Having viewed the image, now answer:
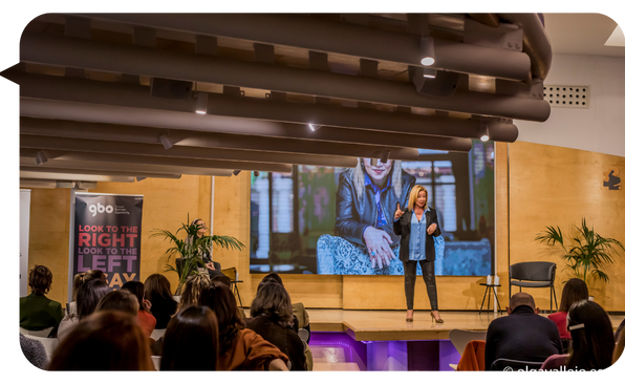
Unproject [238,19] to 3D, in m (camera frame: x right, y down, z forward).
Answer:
(-0.30, -0.71, 1.96)

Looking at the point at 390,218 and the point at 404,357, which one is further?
the point at 390,218

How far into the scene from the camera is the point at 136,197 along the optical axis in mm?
6909

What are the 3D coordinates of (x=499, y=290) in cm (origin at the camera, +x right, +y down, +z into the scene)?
(306, 160, 776)

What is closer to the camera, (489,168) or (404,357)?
(404,357)

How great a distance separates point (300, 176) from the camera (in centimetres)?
801

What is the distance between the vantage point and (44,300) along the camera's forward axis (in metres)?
3.98

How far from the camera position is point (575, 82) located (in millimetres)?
7986

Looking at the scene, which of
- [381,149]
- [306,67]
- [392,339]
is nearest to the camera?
[306,67]

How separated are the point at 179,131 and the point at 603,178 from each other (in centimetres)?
719

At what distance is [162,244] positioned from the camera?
801cm

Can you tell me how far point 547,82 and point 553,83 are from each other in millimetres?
101

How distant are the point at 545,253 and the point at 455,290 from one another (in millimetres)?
1592

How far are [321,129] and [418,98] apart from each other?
1094 millimetres

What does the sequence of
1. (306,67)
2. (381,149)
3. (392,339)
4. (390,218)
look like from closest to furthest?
(306,67) < (381,149) < (392,339) < (390,218)

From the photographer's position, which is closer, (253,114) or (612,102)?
(253,114)

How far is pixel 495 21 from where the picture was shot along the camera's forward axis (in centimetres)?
238

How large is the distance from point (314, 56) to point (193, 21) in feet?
2.93

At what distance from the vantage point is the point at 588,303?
232 centimetres

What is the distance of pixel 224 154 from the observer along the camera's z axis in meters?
4.58

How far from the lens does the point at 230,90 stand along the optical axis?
10.4 feet

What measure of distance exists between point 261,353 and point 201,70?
1.41m

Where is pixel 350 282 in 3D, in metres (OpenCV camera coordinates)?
(0.64, 1.50, 7.88)
